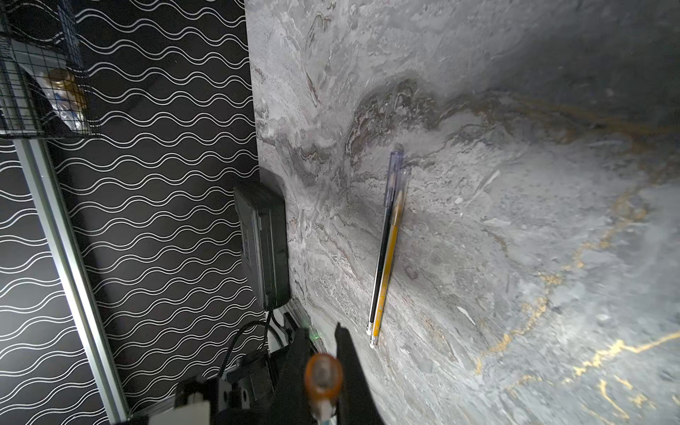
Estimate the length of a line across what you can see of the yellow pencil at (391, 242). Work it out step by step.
Actual size ≈ 19.1 cm
Edge pixels: (375, 345), (404, 168)
Apparent size = √((404 − 375)² + (345 − 168)²) = 179 px
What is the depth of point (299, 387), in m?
0.07
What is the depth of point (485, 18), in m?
0.14
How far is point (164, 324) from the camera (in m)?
0.61
